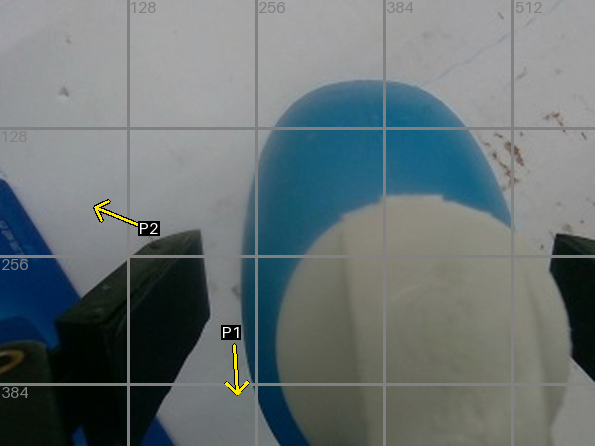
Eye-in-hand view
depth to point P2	0.244 metres.
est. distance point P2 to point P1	0.134 metres.
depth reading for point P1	0.230 metres.
